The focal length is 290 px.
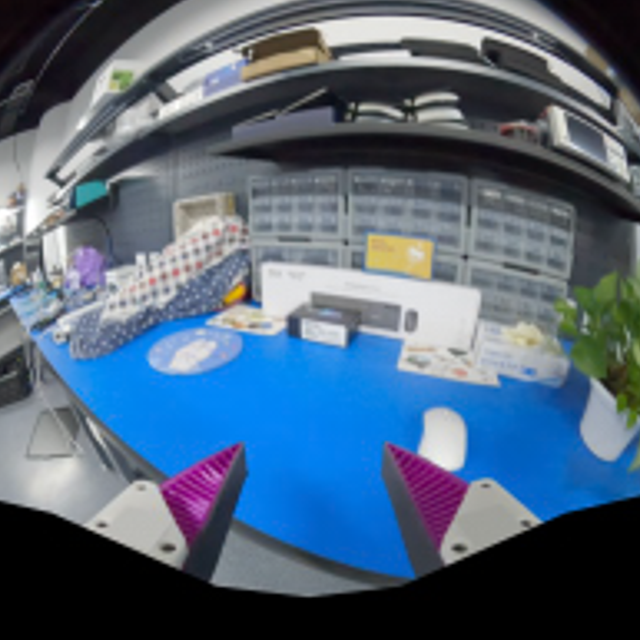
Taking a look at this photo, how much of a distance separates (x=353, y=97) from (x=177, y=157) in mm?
793

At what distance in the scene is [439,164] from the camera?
0.63m

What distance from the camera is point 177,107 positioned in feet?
2.55

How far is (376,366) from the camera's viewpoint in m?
0.54

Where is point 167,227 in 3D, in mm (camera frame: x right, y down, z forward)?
(-688, -433, 1144)

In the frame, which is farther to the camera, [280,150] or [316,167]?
[316,167]

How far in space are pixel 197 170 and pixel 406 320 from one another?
97.2 cm

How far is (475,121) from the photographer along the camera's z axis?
548mm

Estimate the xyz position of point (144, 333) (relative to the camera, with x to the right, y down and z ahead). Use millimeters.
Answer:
(-455, 30, 654)

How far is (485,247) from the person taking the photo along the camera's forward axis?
0.56 m

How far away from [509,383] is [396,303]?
0.30 meters

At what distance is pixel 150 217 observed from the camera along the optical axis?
117.7 cm

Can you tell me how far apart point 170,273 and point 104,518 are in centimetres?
75.7

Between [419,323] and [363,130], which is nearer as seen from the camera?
[363,130]

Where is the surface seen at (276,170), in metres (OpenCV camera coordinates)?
(-0.135, -0.487, 0.849)

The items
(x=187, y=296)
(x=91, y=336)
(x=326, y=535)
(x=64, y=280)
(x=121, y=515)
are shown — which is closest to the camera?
(x=121, y=515)

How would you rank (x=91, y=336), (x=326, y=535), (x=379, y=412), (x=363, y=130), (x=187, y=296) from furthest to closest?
(x=187, y=296), (x=91, y=336), (x=363, y=130), (x=379, y=412), (x=326, y=535)

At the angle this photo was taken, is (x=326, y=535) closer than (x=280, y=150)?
Yes

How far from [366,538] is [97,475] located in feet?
5.06

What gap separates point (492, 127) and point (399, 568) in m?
0.92

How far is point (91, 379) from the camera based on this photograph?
0.44m

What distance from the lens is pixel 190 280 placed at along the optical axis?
74.1 centimetres

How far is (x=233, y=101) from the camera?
27.97 inches
